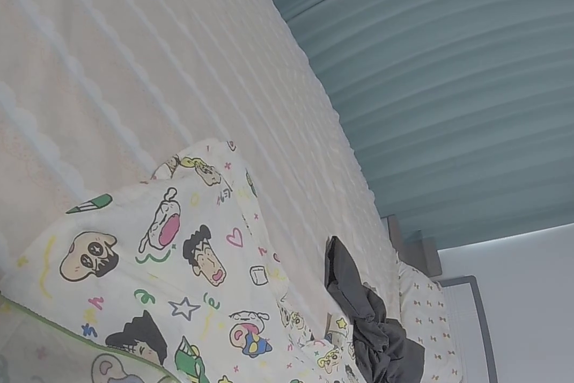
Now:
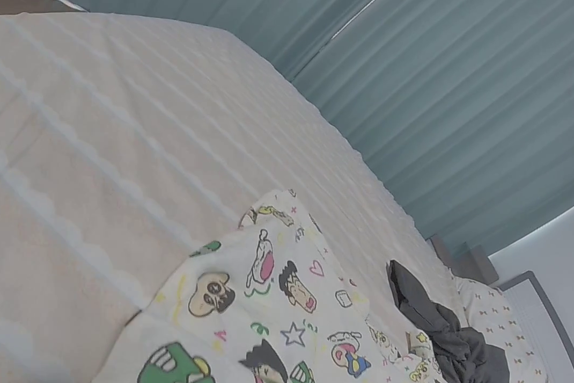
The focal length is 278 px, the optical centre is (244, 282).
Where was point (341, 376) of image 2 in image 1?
[235, 356]
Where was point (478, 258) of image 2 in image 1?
[427, 249]
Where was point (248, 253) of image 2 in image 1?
[144, 215]
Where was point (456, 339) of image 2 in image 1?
[378, 330]
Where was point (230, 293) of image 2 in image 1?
[113, 257]
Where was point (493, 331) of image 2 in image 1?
[421, 323]
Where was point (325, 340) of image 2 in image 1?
[226, 317]
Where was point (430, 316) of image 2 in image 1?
[357, 302]
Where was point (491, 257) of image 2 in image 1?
[440, 252]
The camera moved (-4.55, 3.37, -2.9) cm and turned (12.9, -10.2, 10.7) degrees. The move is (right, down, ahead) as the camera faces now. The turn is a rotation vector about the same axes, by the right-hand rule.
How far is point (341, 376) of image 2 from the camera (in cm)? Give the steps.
Match in image 1: (235, 356)
Lens distortion: too large to triangulate
Depth: about 27.9 cm
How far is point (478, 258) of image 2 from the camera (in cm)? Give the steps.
Match in image 1: (427, 249)
Lens distortion: too large to triangulate
Depth: about 148.0 cm
